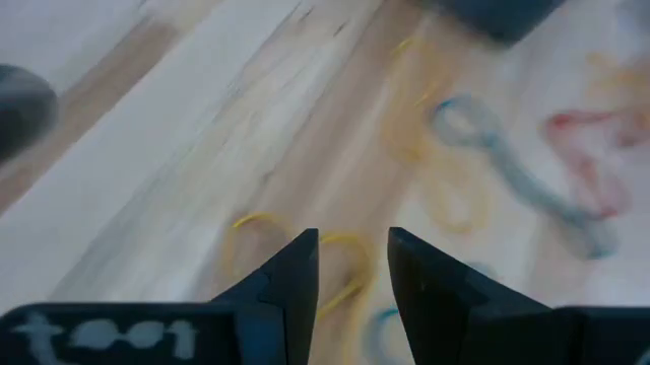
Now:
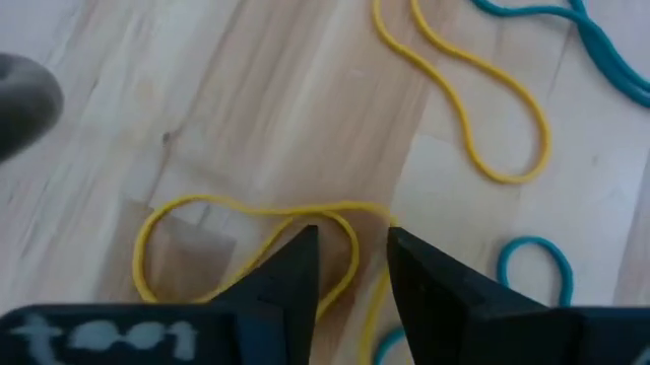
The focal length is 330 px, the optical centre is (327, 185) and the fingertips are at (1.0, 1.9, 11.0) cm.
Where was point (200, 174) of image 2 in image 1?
[278, 203]
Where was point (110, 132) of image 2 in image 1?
[228, 172]
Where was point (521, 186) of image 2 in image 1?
[464, 233]
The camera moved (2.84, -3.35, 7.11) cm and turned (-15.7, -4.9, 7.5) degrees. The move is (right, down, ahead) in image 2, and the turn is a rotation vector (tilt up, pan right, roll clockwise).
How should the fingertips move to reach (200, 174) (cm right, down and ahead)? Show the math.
In image 1: (278, 203)
Lens distortion: small
Corrected for the turn = (278, 203) rotated by (15.7, 4.9, -7.5) degrees = (303, 116)
Parallax in x = 303 - 200 = 103 px
Pixels from centre = 303 - 327 = -24 px
Depth = (focal length * move right - pixels from centre * move ahead) / parallax = (330 * 2.84 - (-24) * 7.11) / 103 = (937.2 - (-170.64)) / 103 = 1107.84 / 103 = 10.8 cm
Right of the camera = (x - centre x) * depth / focal length = (200 - 327) * 10.8 / 330 = -4.2 cm
Down from the camera = (y - centre y) * depth / focal length = (174 - 185) * 10.8 / 330 = -0.4 cm
From the fingertips = (right, down, depth) - fingertips = (-4.2, -0.4, 10.8) - (1.0, 1.9, 11.0) = (-5.2, -2.3, -0.2) cm
Is that point where the fingertips would close? no
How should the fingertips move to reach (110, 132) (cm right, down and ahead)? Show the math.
In image 1: (228, 172)
Lens distortion: small
Corrected for the turn = (228, 172) rotated by (15.7, 4.9, -7.5) degrees = (248, 91)
Parallax in x = 248 - 110 = 138 px
Pixels from centre = 248 - 327 = -79 px
Depth = (focal length * move right - pixels from centre * move ahead) / parallax = (330 * 2.84 - (-79) * 7.11) / 138 = (937.2 - (-561.69)) / 138 = 1498.89 / 138 = 10.9 cm
Right of the camera = (x - centre x) * depth / focal length = (110 - 327) * 10.9 / 330 = -7.2 cm
Down from the camera = (y - centre y) * depth / focal length = (132 - 185) * 10.9 / 330 = -1.8 cm
From the fingertips = (right, down, depth) - fingertips = (-7.2, -1.8, 10.9) - (1.0, 1.9, 11.0) = (-8.2, -3.7, -0.1) cm
Is that point where the fingertips would close? no
